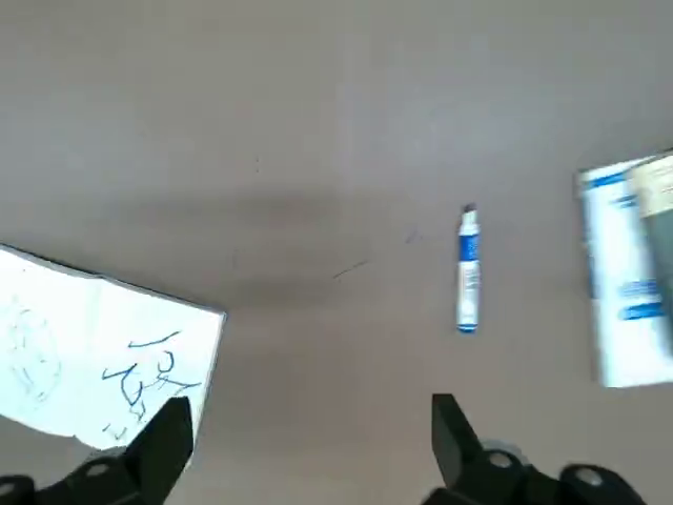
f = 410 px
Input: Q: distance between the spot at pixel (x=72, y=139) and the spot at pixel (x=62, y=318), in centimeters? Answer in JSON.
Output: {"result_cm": 20.4}
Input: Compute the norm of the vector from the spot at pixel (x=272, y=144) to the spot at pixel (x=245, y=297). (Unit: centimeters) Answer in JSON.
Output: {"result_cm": 17.1}
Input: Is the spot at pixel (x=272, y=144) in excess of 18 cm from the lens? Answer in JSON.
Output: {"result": true}
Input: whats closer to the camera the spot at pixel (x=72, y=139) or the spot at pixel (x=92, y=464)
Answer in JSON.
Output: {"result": "spot at pixel (x=92, y=464)"}
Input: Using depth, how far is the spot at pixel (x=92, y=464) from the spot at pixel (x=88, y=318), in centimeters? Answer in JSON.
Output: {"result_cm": 43.7}
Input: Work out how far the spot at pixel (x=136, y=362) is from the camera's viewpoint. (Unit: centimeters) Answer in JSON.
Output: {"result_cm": 47.7}
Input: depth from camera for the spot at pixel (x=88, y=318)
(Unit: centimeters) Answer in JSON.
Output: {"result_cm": 46.7}
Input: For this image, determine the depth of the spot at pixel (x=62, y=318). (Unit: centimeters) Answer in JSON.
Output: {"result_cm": 46.9}
